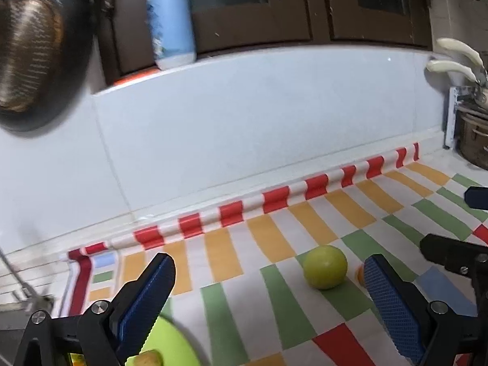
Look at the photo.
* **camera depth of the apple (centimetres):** 24.7
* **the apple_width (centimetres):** 5.0
